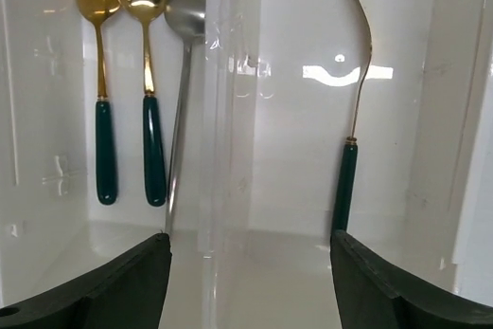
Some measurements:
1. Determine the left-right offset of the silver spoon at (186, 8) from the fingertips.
0.048 meters left.
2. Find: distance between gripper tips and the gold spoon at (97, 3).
Approx. 0.229 meters.
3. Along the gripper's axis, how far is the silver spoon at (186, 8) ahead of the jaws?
Approx. 0.186 meters.
